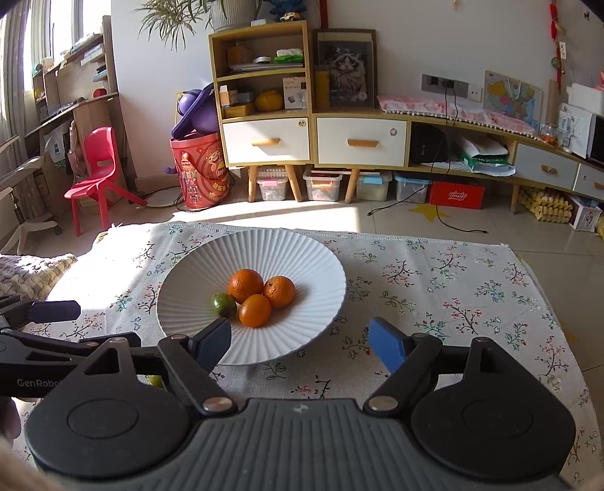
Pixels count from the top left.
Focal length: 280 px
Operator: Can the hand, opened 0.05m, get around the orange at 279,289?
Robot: yes
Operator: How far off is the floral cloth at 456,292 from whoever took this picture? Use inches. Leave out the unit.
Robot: 12.8
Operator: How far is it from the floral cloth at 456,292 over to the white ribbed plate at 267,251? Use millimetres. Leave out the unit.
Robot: 256
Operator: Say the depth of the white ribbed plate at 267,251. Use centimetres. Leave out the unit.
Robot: 36.6
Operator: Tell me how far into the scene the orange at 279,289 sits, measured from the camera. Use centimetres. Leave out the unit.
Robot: 29.8
